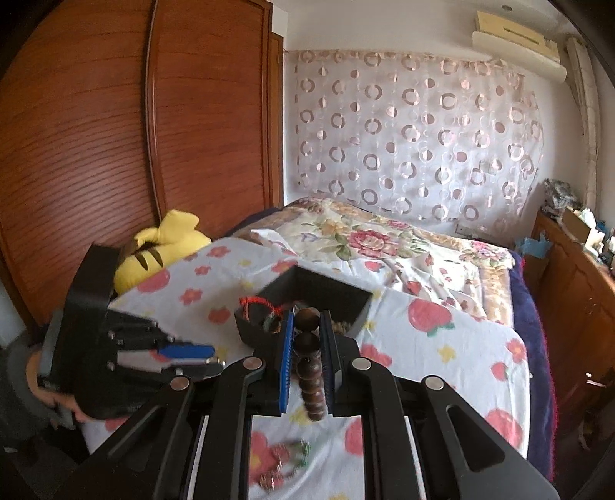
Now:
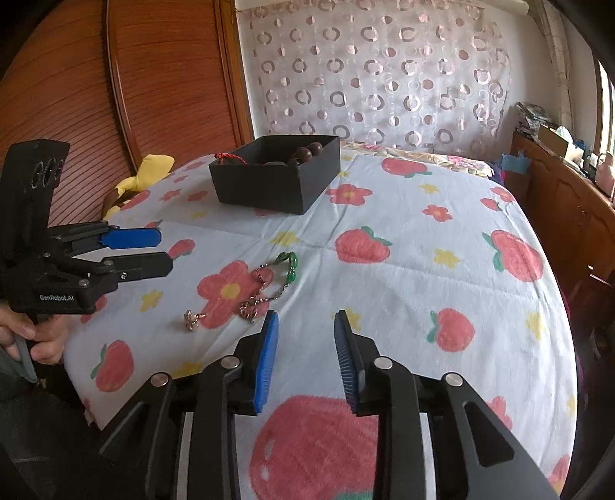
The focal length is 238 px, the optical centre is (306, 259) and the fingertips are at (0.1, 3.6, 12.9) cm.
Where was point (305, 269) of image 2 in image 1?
[316, 454]
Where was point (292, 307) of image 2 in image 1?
[301, 488]
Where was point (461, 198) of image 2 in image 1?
[474, 363]
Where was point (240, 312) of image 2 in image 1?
[259, 482]
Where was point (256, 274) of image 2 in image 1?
[274, 451]
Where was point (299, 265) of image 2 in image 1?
[311, 451]
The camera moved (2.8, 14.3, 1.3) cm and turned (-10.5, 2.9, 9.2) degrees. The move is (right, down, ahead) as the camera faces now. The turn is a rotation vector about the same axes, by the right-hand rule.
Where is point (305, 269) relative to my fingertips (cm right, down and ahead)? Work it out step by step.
Same point in image 1: (316, 454)
Lens distortion: too large to triangulate
Depth ≈ 19.0 cm
Right of the camera = (x - centre x) × depth / focal length = (305 - 306) × 19.0 / 238 = -0.1 cm
Down from the camera = (y - centre y) × depth / focal length = (269 - 259) × 19.0 / 238 = 0.8 cm
From the fingertips = (right, down, depth) - fingertips = (-0.1, 0.8, 19.0) - (0.1, 3.6, 12.9) = (-0.2, -2.8, 6.1) cm
Is that point where the fingertips would close? no
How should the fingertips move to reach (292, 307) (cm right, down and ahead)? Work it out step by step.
Same point in image 1: (301, 488)
Lens distortion: too large to triangulate
Depth ≈ 16.4 cm
Right of the camera = (x - centre x) × depth / focal length = (292 - 306) × 16.4 / 238 = -1.0 cm
Down from the camera = (y - centre y) × depth / focal length = (307 - 259) × 16.4 / 238 = 3.3 cm
From the fingertips = (right, down, depth) - fingertips = (-1.0, 3.3, 16.4) - (0.1, 3.6, 12.9) = (-1.1, -0.3, 3.5) cm
Is that point where the fingertips would close? no
